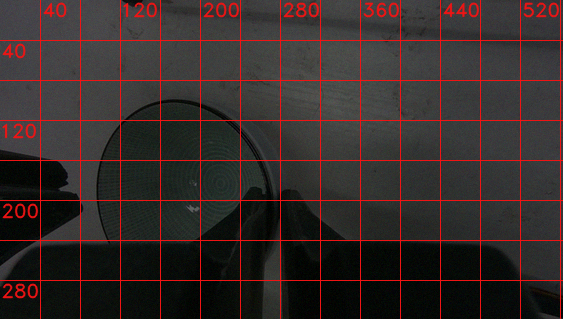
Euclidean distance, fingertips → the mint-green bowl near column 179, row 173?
7.7 cm
